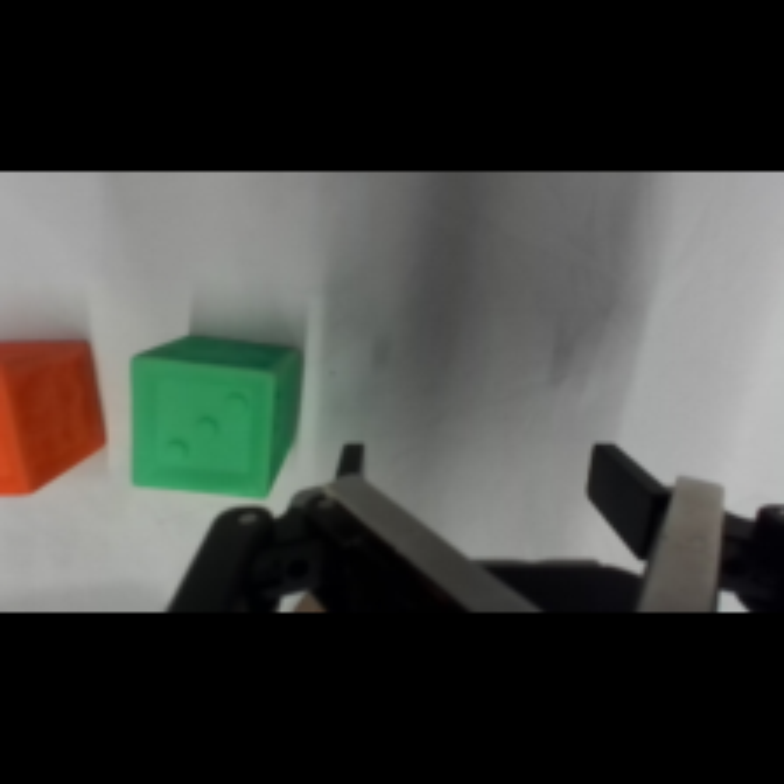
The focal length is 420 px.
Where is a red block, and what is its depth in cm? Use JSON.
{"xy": [50, 407], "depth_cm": 17.9}
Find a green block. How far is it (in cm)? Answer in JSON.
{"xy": [211, 414], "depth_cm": 16.2}
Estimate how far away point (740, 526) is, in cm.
10.9
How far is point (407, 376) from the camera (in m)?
0.21
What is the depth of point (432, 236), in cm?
19.6
